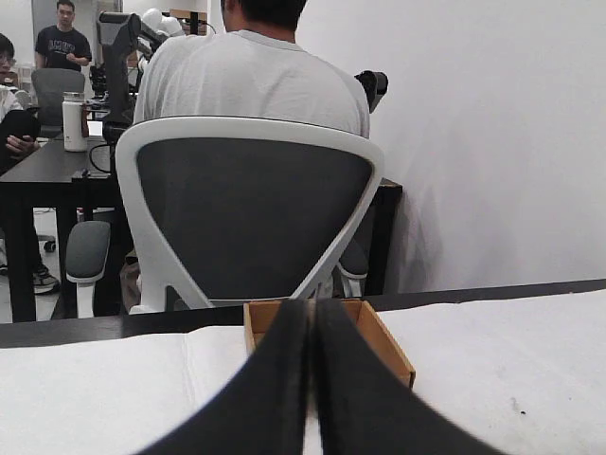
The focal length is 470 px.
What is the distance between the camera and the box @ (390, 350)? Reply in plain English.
Along the camera's viewing axis, the box @ (390, 350) is 0.495 metres out.
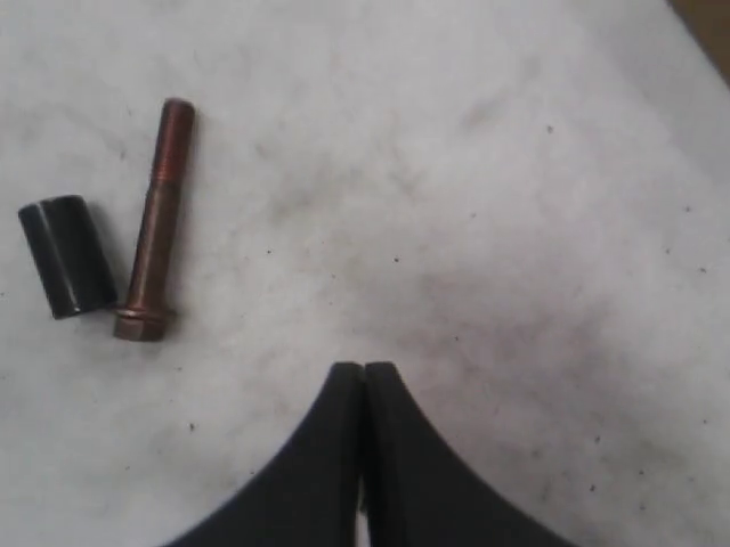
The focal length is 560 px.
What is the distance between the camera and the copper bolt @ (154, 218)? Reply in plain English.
Along the camera's viewing axis, the copper bolt @ (154, 218) is 0.171 metres out.
